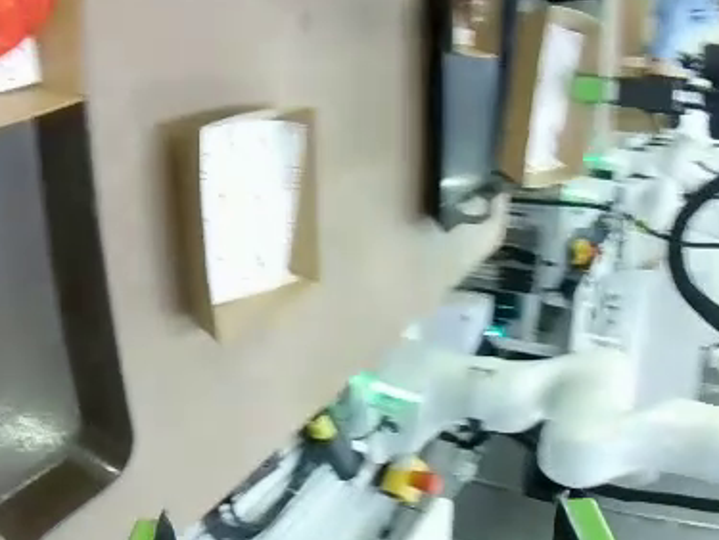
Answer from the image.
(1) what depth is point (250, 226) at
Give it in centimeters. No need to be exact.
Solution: Depth: 52 centimeters.
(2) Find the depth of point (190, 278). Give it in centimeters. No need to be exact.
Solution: Maybe 46 centimeters.
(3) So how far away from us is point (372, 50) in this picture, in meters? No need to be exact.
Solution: Estimated at 0.67 meters.
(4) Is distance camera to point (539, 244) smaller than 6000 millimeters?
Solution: Yep
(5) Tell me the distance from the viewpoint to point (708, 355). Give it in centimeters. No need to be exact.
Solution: Its depth is about 345 centimeters.
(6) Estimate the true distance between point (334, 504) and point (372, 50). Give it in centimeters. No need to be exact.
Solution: They're about 70 centimeters apart.
